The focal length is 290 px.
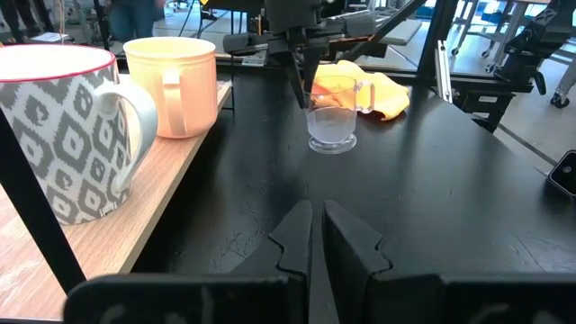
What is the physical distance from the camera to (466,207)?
32.3cm

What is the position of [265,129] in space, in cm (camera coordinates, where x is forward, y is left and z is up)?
(45.7, 3.9, 5.7)

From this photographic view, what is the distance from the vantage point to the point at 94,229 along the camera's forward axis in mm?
171

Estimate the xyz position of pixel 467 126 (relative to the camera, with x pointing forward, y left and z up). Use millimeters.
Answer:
(521, -318, 71)

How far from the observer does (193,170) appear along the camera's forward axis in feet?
1.137

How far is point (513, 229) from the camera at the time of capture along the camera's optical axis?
0.298 meters

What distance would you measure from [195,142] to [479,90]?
75.9 cm

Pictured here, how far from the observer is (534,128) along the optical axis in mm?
2877

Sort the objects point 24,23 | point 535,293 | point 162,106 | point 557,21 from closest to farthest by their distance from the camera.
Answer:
1. point 535,293
2. point 162,106
3. point 557,21
4. point 24,23

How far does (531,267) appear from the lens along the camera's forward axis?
0.258 m

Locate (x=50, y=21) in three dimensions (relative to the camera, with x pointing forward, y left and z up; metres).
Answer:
(4.114, 3.419, 2.065)

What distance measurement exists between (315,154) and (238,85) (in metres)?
0.321

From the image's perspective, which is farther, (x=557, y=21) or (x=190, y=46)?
(x=557, y=21)

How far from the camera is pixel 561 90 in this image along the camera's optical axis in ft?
9.917

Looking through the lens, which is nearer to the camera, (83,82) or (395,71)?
(83,82)

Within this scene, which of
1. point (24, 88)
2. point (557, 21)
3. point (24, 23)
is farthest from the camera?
point (24, 23)

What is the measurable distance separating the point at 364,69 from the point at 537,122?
3242mm

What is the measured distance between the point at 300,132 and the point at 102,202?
0.316m

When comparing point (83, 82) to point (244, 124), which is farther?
point (244, 124)

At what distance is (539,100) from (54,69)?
185.59 inches

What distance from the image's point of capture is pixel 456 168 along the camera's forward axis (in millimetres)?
393

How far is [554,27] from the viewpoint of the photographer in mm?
664

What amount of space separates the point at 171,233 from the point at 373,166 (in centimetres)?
25.7
